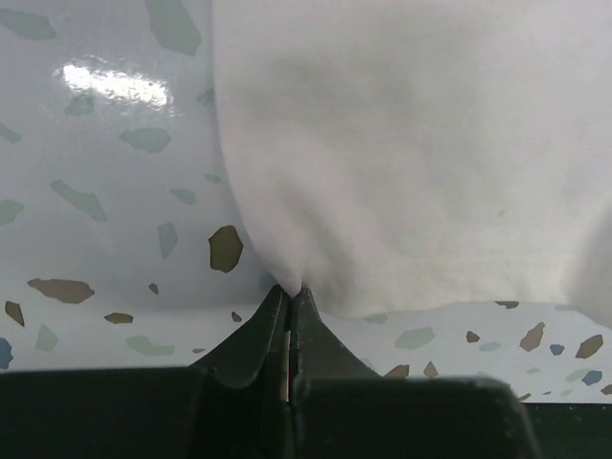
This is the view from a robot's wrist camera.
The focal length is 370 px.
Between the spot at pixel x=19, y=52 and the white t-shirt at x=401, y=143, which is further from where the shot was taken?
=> The white t-shirt at x=401, y=143 is deeper.
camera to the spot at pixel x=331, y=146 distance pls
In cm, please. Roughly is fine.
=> It's about 12 centimeters away.
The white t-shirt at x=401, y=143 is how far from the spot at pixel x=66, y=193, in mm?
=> Roughly 108 millimeters.
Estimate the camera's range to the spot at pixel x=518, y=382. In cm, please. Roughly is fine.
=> Close to 21 centimeters.
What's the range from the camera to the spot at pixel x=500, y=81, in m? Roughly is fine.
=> Depth: 0.12 meters.
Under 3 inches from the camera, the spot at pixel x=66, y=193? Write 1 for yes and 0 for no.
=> 0
